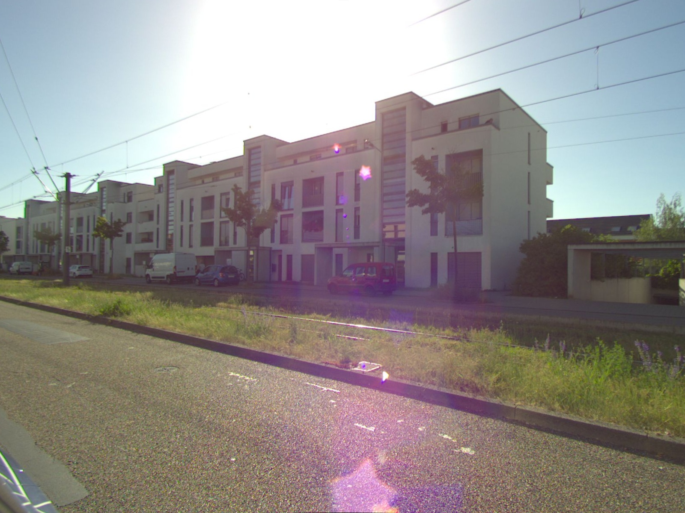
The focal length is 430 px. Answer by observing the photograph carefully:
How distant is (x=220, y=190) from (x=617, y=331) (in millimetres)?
39580

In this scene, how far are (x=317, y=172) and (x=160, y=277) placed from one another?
15280 millimetres

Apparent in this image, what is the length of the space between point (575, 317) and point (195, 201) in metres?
41.5

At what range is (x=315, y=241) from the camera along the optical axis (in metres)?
34.9

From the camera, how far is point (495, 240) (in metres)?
25.9

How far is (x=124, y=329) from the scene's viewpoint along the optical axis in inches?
364

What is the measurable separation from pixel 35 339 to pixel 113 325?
1654mm

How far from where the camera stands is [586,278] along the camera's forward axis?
21.4 metres

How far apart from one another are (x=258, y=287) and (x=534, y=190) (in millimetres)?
21636

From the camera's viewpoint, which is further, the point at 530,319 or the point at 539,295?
the point at 539,295

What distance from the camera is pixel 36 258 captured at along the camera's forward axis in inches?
2844

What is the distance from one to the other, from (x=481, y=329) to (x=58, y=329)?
953 centimetres

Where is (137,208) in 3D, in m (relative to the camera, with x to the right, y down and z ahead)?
(-28.18, -6.41, 59.09)

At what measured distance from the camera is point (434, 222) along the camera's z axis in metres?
27.9

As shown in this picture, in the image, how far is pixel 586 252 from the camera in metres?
21.4

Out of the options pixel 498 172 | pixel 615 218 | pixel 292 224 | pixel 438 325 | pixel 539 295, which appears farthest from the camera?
pixel 615 218

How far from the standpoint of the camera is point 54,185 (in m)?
26.6

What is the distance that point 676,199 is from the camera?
4946 centimetres

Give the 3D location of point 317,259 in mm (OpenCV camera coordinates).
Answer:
(-1799, 225, 30166)

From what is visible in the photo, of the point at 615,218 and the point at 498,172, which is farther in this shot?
the point at 615,218

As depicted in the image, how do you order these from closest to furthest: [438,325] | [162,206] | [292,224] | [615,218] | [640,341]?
[640,341] → [438,325] → [292,224] → [162,206] → [615,218]

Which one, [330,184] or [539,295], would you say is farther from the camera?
[330,184]

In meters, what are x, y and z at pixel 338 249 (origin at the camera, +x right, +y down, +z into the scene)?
(-0.31, -0.53, 33.10)
